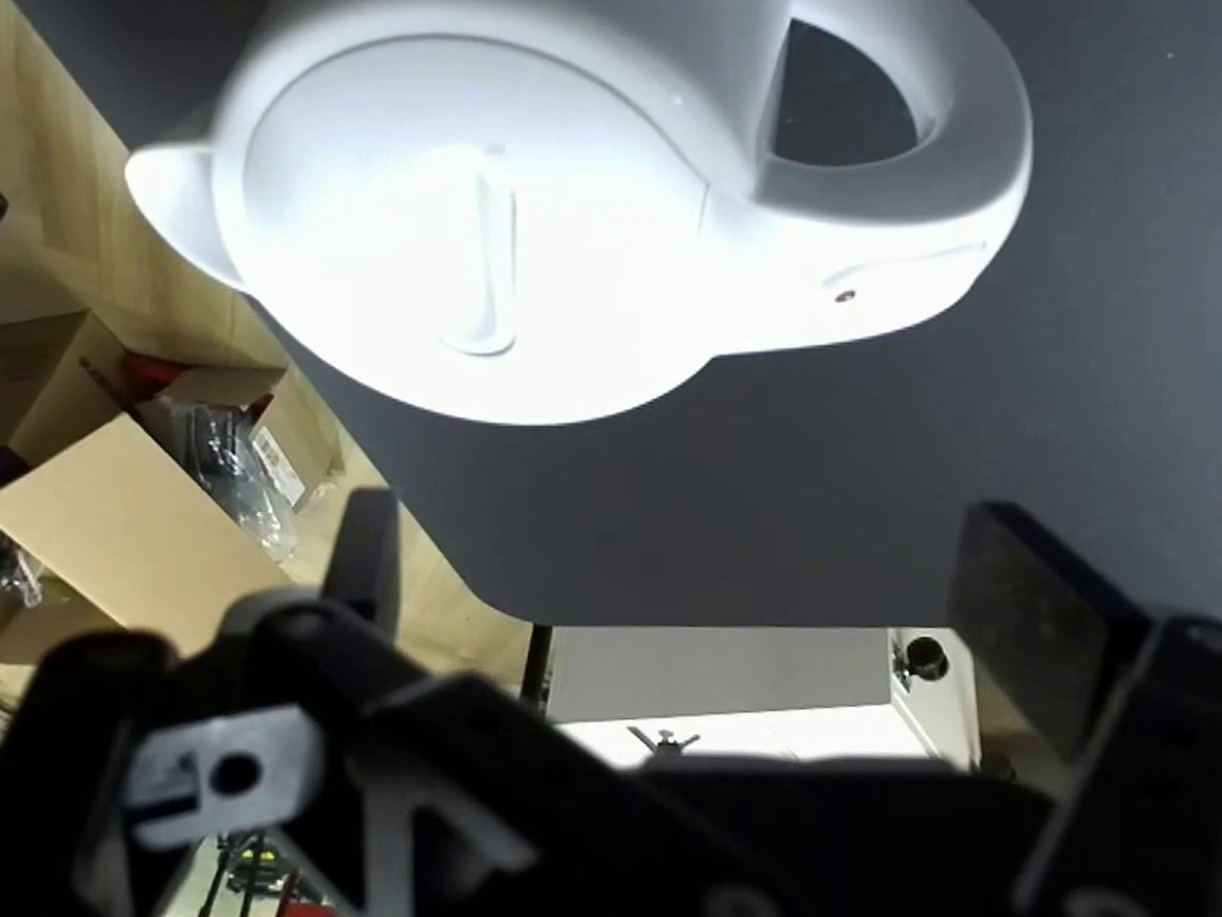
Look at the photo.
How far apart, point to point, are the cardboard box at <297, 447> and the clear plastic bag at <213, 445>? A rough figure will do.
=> 16 cm.
